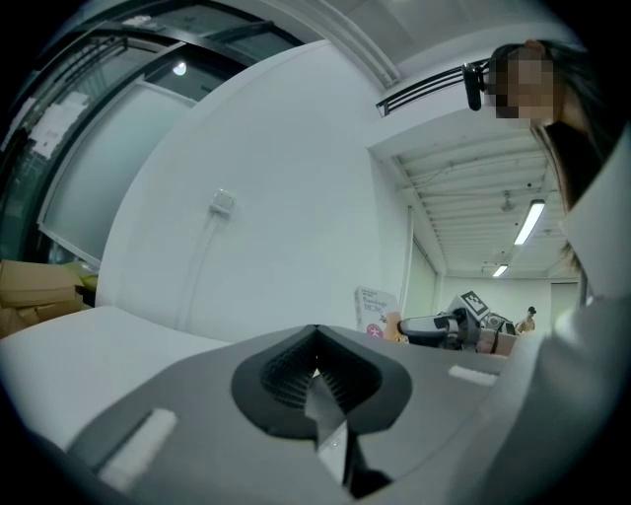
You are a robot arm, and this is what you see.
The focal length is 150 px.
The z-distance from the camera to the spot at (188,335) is 37.0 centimeters.
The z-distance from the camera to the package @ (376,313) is 20.3 centimeters.
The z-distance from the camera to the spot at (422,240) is 258.3 centimeters.
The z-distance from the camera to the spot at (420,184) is 166.9 centimeters.
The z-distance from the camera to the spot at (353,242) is 102.8 centimeters.
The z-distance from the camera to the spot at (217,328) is 49.7 centimeters.
